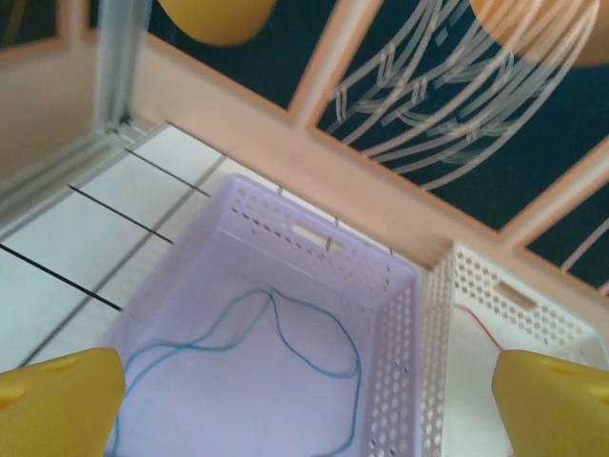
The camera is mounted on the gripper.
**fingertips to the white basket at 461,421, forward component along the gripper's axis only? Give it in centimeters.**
22.0 centimeters

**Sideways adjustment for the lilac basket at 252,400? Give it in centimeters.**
left: 4.9 centimeters

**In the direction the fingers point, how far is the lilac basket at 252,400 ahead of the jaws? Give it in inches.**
6.8 inches

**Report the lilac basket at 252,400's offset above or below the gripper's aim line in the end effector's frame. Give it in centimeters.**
down: 22.2 centimeters

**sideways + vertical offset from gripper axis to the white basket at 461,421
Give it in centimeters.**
right: 18.1 centimeters, down: 31.6 centimeters

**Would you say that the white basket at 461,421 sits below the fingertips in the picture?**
yes

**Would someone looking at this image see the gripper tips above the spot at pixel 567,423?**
yes

